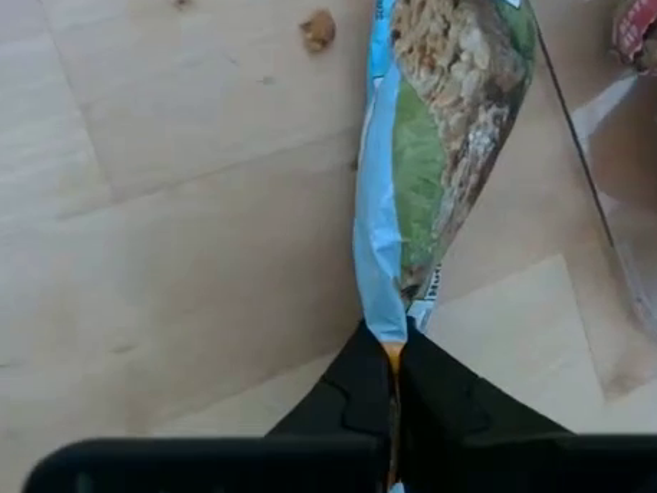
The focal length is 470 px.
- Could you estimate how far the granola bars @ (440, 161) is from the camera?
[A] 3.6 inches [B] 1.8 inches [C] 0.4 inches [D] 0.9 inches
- A
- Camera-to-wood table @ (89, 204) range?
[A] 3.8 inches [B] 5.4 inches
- A
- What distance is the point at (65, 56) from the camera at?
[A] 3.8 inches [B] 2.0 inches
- A
